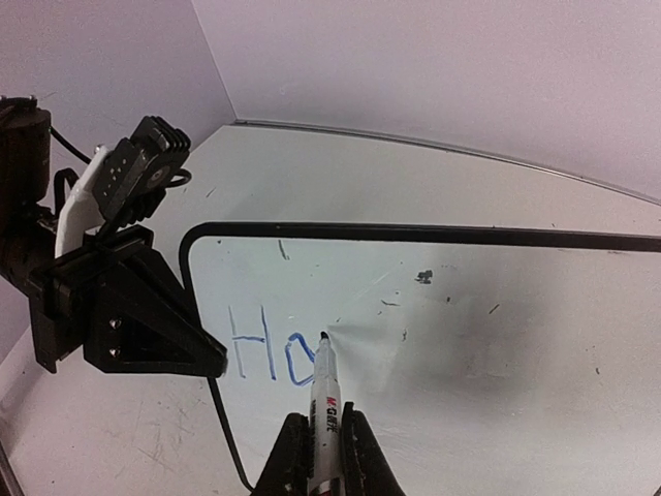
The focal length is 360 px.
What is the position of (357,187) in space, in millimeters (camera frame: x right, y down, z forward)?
(49, -85, 478)

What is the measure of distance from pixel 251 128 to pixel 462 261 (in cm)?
64.2

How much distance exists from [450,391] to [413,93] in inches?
18.77

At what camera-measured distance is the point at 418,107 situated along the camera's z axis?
513mm

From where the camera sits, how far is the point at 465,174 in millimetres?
451

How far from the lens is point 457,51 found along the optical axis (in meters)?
0.409

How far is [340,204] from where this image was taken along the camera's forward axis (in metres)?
0.463

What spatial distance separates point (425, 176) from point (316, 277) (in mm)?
373

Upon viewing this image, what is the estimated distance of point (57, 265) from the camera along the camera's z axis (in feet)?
0.468

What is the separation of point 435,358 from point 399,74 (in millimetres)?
474

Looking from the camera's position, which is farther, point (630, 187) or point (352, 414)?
point (630, 187)

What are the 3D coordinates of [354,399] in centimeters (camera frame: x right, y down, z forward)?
(1.5, 6.9, 15.5)

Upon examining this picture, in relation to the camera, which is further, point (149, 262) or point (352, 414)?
point (149, 262)

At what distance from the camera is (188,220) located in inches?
20.39

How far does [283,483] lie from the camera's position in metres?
0.060

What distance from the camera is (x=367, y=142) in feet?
1.808

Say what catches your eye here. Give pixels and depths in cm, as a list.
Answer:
- white marker (326, 405): 9.9 cm
- board (485, 341): 12.6 cm

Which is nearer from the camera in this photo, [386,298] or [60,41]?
[386,298]
